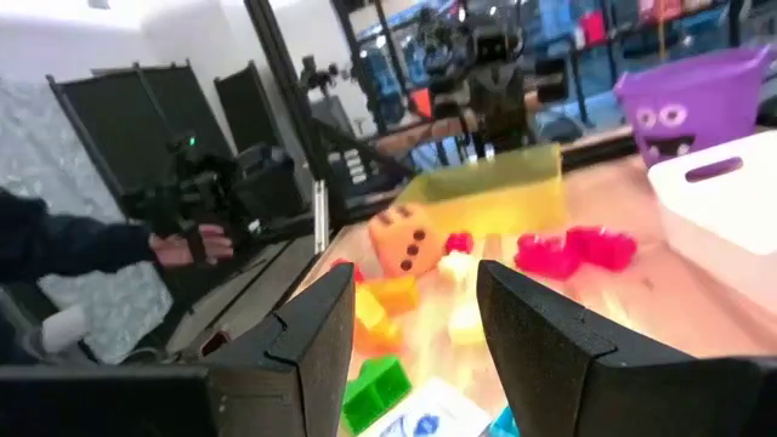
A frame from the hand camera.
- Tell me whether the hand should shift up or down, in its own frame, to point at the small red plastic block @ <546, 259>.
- Down.
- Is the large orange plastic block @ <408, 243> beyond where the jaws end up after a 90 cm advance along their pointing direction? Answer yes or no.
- No.
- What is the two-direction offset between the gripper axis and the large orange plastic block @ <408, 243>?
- 1.6 cm right / 15.6 cm down.
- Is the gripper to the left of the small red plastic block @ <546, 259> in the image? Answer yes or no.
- Yes.
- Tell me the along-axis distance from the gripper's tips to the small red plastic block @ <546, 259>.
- 28.0 cm.
